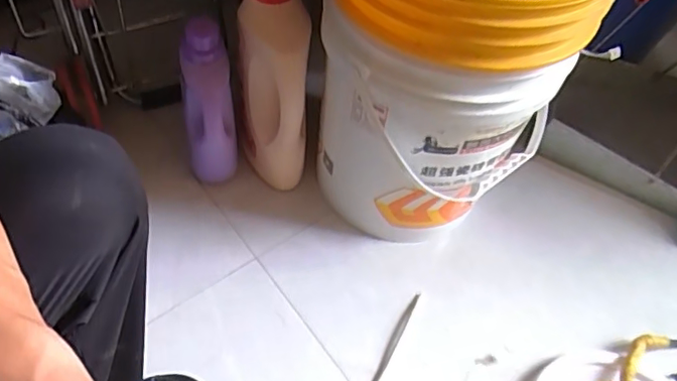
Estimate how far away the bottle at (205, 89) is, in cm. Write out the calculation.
Edge pixels: (199, 16), (216, 183)
Real span ≈ 26.0 cm
Span in pixels = √((216 - 199)² + (183 - 16)²) = 168 px
Focal length ≈ 570 px
Distance from the camera = focal length · real span / span in pixels = 570 · 26.0 / 168 = 88.2 cm
